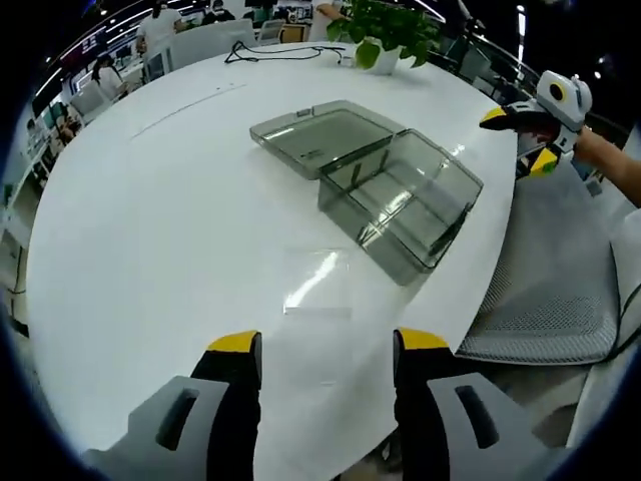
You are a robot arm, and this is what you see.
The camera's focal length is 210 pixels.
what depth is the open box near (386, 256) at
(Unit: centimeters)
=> Roughly 16.1 cm.
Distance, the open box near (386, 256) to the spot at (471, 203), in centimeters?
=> 10.5 cm or so.
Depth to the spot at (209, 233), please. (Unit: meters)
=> 0.172 m.
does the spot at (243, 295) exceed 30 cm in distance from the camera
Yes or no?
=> no
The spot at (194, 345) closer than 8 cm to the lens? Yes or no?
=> no
